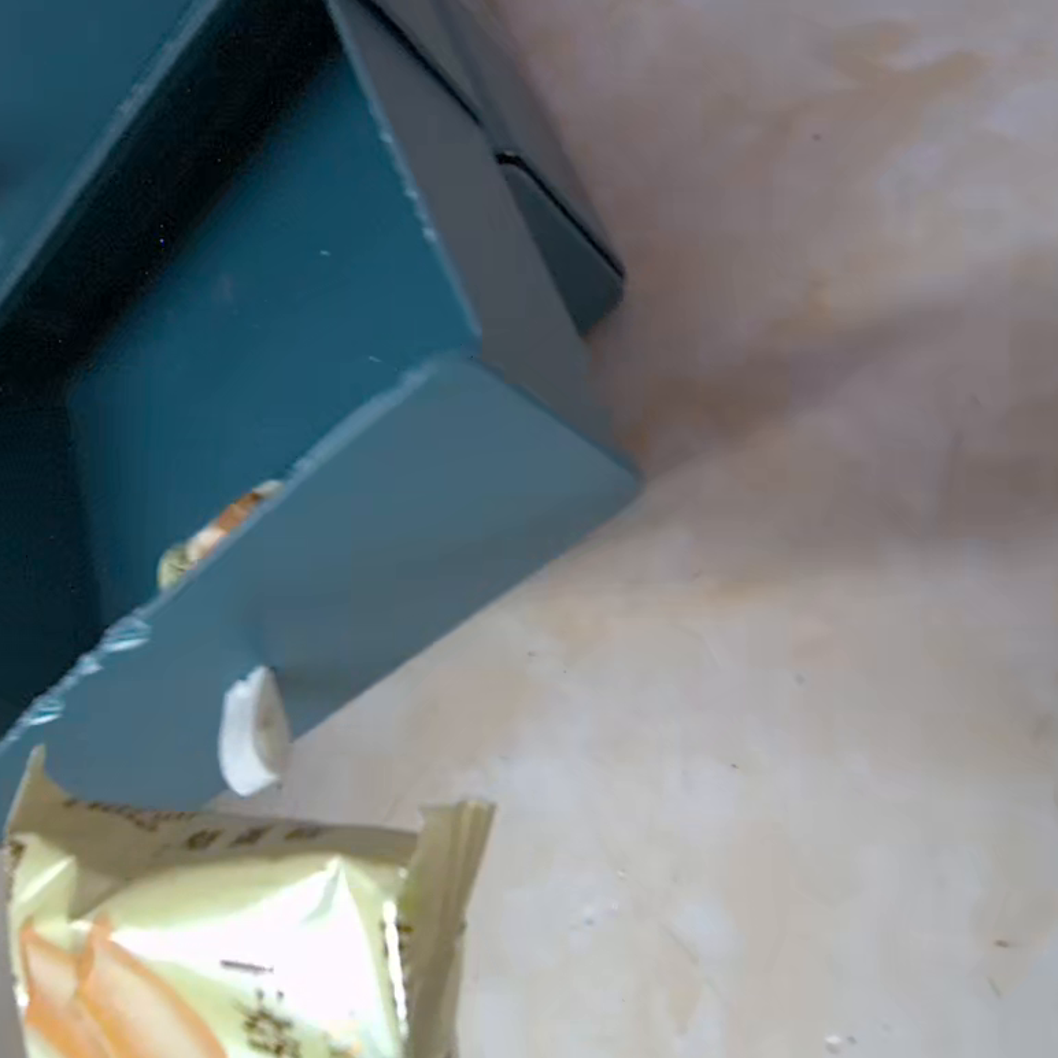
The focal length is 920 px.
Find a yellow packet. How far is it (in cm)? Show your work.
Position in the image: (235, 957)
Edge pixels: (14, 962), (454, 1011)
Size in the image = sqrt((454 - 14)**2 + (1011 - 962)**2) = 443 px
Actual size ~ 4.7 cm
Distance = focal length * actual size / size in the image = 920 * 4.7 / 443 = 9.8 cm
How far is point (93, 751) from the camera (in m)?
0.22
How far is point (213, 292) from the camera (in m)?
0.29
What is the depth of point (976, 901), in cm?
20.4
